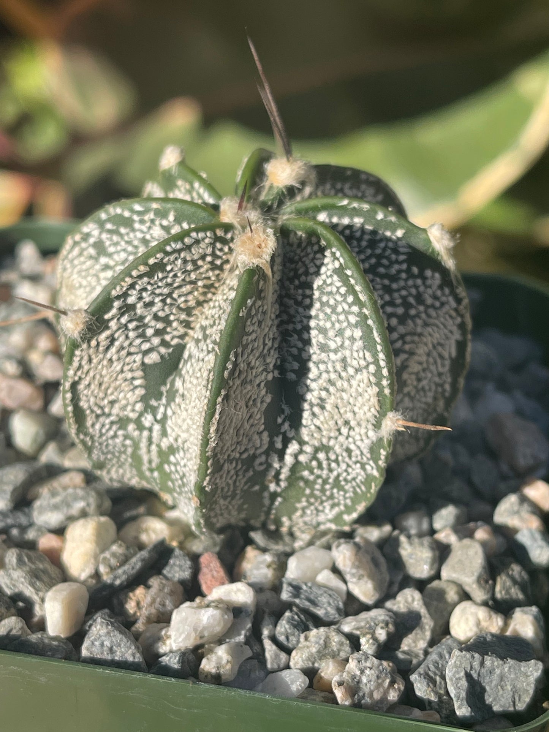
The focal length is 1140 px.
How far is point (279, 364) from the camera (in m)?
0.155
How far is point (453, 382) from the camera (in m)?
0.166
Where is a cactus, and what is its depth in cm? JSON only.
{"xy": [258, 341], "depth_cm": 14.7}
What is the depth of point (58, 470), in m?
0.181
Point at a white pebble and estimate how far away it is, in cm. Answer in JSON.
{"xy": [150, 532], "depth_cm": 16.9}
